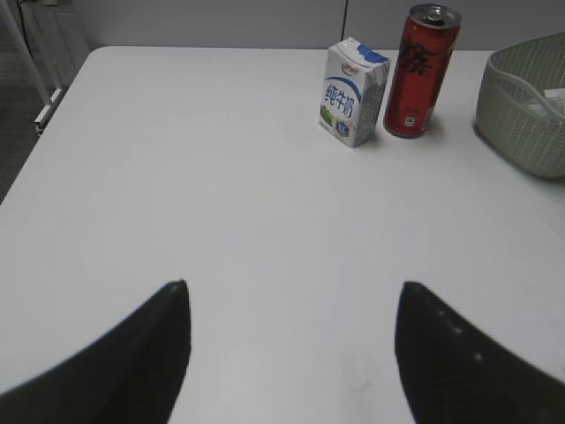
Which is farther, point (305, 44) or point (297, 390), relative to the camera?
point (305, 44)

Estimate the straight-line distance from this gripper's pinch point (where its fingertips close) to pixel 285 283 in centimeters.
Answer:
26.5

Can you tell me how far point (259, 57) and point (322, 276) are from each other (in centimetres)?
39.5

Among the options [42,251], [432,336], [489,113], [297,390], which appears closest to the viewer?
[432,336]

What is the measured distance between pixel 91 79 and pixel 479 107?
0.51 m

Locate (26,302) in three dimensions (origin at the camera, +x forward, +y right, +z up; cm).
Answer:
(36.4, -21.3, -8.7)

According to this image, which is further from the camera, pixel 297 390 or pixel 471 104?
pixel 471 104

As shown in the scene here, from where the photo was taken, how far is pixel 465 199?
46.0 centimetres

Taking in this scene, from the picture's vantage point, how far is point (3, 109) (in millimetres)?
1769

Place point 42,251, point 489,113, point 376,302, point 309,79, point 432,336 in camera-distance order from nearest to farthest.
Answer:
point 432,336, point 376,302, point 42,251, point 489,113, point 309,79

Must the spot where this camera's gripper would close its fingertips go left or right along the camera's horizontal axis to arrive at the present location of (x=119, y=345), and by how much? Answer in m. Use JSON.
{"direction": "left", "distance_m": 0.034}

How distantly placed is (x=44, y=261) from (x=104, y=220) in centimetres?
6.3

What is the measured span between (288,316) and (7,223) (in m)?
0.29

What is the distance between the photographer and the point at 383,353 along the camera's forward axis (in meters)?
0.34

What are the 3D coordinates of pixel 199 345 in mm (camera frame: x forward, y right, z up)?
(341, -65, -116)

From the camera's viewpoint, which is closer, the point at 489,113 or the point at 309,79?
the point at 489,113

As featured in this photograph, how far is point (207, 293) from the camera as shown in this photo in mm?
373

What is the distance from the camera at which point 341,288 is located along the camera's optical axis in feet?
1.25

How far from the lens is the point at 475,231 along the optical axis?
0.42 meters

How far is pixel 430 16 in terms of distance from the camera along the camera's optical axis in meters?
0.43

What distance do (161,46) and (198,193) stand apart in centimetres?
33.2

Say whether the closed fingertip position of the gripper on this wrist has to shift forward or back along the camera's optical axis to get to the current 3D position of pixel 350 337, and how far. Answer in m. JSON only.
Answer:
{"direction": "forward", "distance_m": 0.229}

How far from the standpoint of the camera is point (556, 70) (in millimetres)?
561

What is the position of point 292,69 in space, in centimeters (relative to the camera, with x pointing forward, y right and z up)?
(63.5, 1.5, 18.7)

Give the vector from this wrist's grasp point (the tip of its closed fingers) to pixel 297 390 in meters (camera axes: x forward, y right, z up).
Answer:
(0.199, 0.008, -0.110)

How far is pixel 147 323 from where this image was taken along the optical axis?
9.3cm

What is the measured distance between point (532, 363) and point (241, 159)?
0.33m
